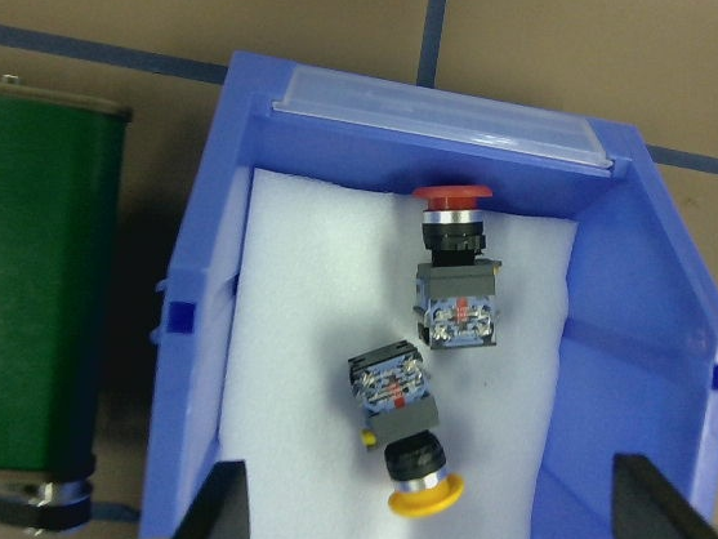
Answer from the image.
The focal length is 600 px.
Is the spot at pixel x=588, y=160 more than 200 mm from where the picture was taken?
yes
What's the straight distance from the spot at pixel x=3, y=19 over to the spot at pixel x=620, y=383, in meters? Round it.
I get 0.34 m.
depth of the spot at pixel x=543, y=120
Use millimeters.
That's 281 mm.
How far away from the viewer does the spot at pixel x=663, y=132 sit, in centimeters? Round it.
I'd estimate 35 cm.
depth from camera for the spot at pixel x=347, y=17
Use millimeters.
Looks like 317 mm.
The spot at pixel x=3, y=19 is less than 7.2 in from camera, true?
no
